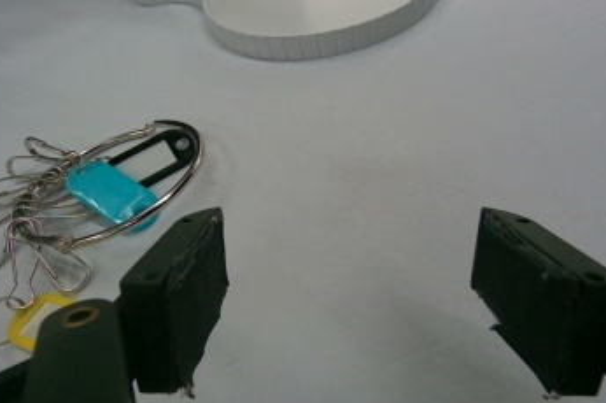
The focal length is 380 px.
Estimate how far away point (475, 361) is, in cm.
12.0
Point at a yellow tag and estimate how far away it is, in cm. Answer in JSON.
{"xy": [27, 319], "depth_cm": 15.0}
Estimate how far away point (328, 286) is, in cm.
14.2
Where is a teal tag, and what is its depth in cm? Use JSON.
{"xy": [114, 197], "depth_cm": 17.2}
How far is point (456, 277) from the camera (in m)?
0.136
